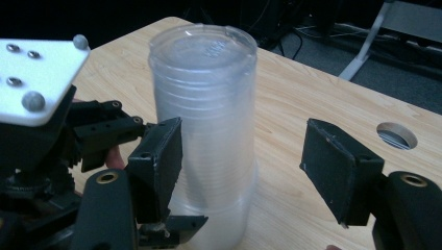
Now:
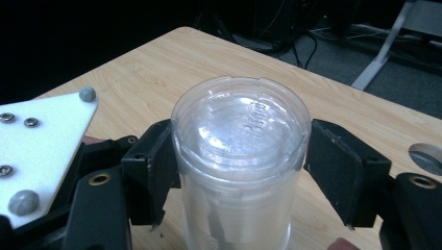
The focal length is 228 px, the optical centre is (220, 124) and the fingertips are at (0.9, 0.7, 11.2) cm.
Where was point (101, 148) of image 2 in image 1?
[87, 106]
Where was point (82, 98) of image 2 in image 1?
[76, 45]
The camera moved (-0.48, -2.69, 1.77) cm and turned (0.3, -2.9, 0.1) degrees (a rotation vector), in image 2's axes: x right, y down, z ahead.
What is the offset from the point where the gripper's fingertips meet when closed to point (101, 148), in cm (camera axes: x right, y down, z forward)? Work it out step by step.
Same point in image 1: (87, 106)
Lens distortion: small
Corrected for the turn = (87, 106) rotated by (-0.3, 2.9, -0.1) degrees = (102, 108)
Parallax in y = 108 − 148 = -40 px
Pixels from centre = 108 − 124 = -16 px
Depth = (focal length × move down − pixels from centre × move ahead) ÷ parallax = (228 × (-2.69) − (-16) × 1.77) ÷ (-40) = (-613.32 − (-28.32)) ÷ (-40) = -585 ÷ (-40) = 14.6 cm
Right of the camera = (x − centre x) × depth ÷ focal length = (101 − 220) × 14.6 ÷ 228 = -7.6 cm
Down from the camera = (y − centre y) × depth ÷ focal length = (148 − 124) × 14.6 ÷ 228 = 1.5 cm
From the fingertips = (right, down, depth) − fingertips = (-7.6, 1.5, 14.6) − (0.9, 0.7, 11.2) = (-8.5, 0.8, 3.4) cm
Would the fingertips close on that exact spot? no
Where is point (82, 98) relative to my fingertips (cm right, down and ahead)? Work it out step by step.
Same point in image 1: (76, 45)
Lens distortion: small
Corrected for the turn = (76, 45) rotated by (-0.3, 2.9, -0.1) degrees = (92, 49)
Parallax in y = 49 − 98 = -49 px
Pixels from centre = 49 − 124 = -75 px
Depth = (focal length × move down − pixels from centre × move ahead) ÷ parallax = (228 × (-2.69) − (-75) × 1.77) ÷ (-49) = (-613.32 − (-132.75)) ÷ (-49) = -480.57 ÷ (-49) = 9.8 cm
Right of the camera = (x − centre x) × depth ÷ focal length = (82 − 220) × 9.8 ÷ 228 = -5.9 cm
Down from the camera = (y − centre y) × depth ÷ focal length = (98 − 124) × 9.8 ÷ 228 = -1.1 cm
From the fingertips = (right, down, depth) − fingertips = (-5.9, -1.1, 9.8) − (0.9, 0.7, 11.2) = (-6.8, -1.8, -1.4) cm
Would the fingertips close on that exact spot? no
